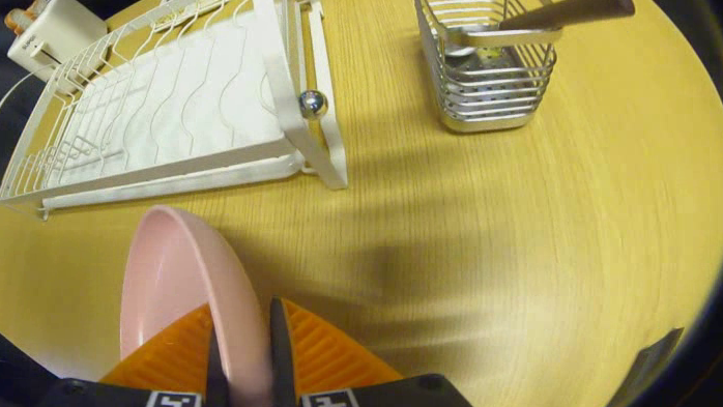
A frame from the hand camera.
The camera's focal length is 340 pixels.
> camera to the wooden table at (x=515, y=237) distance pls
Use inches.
8 in
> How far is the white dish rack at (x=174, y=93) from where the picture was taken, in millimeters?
308 mm
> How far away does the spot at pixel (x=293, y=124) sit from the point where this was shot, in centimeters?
15 cm
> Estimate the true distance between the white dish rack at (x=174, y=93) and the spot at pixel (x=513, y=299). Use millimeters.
379 mm
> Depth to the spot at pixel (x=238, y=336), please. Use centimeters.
10 cm
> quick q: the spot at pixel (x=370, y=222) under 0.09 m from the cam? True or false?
false
